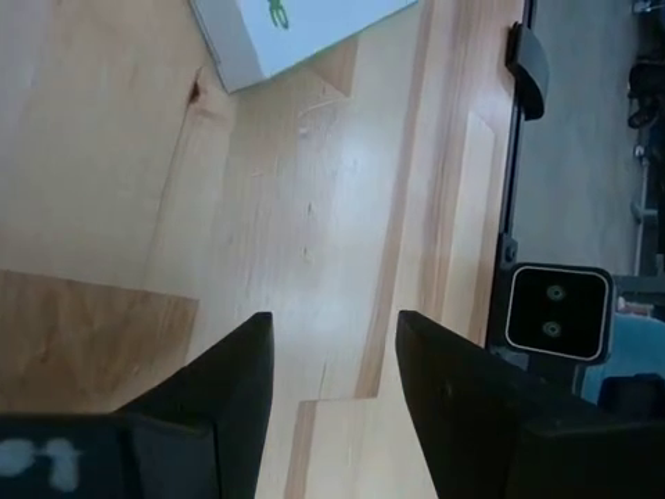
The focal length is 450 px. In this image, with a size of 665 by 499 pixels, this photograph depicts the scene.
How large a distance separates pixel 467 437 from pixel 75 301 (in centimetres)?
7.9

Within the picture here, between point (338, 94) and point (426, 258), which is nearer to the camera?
point (338, 94)

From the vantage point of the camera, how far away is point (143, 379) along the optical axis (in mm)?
100

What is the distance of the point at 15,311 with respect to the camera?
0.080m

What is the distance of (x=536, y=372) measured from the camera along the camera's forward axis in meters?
0.242

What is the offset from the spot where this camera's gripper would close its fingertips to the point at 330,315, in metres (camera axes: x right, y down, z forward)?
(-0.003, 0.002, 0.041)

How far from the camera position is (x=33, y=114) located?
8.2cm

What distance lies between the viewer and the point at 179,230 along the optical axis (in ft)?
0.350

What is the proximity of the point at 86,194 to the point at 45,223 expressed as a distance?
0.40 inches

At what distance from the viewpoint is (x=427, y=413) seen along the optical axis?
0.290 ft

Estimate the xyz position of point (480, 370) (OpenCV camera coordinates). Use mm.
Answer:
(24, 20, 75)

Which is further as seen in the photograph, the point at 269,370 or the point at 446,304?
the point at 446,304

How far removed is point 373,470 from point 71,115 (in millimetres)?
157

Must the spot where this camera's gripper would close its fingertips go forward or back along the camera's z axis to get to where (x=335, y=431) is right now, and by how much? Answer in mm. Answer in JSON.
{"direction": "forward", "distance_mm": 45}

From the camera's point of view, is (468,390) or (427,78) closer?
(468,390)

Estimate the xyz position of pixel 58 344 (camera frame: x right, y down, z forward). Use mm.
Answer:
(-55, 19, 86)

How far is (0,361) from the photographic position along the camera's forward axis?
3.09 inches

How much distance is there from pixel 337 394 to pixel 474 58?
179mm

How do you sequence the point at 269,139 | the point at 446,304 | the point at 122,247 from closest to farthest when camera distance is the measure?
the point at 122,247 → the point at 269,139 → the point at 446,304

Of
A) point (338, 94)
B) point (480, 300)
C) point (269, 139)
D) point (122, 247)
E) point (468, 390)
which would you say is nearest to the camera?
point (468, 390)

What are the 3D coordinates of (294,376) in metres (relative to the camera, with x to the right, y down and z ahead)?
(-0.012, 0.039, 0.138)

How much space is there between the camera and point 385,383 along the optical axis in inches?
6.99

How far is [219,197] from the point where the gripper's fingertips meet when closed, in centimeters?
4.6

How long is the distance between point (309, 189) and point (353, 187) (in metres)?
0.023

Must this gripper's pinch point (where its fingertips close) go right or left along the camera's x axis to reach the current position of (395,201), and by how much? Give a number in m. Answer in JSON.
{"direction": "right", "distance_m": 0.022}

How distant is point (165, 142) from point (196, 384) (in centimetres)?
6.1

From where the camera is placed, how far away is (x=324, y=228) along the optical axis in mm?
147
